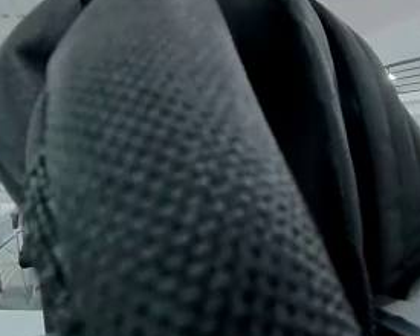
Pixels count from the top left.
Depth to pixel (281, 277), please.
Looking through the camera, pixel (281, 277) is about 71 millimeters away.
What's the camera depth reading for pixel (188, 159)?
The estimated depth of pixel (188, 159) from the camera is 86 millimeters.
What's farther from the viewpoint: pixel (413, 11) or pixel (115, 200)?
For pixel (413, 11) versus pixel (115, 200), the deeper object is pixel (413, 11).
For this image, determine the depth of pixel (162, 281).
From where the picture was taken, pixel (162, 281) is about 72 millimeters away.
